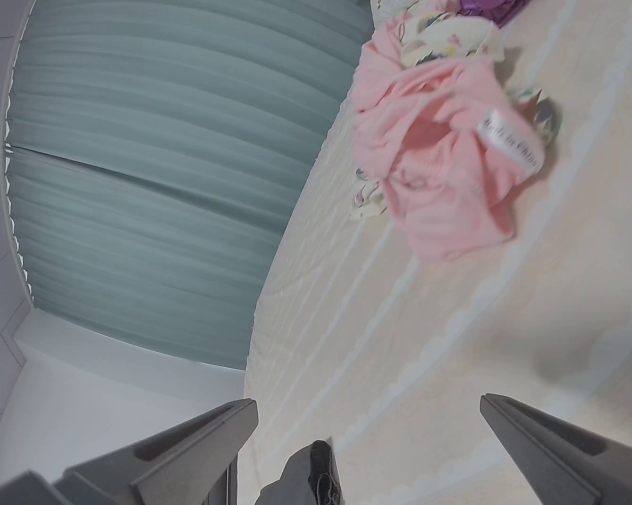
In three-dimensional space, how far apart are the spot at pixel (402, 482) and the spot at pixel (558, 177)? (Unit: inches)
It's about 9.2 in.
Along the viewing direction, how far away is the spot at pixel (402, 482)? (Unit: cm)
I'd say 12.7 cm.
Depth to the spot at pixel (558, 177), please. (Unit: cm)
Depth: 9.7 cm.
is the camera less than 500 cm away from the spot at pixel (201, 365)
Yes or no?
Yes
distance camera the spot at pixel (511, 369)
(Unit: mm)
Estimated at 95 mm.
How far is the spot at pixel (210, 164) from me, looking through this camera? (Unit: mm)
Approximately 1446 mm.
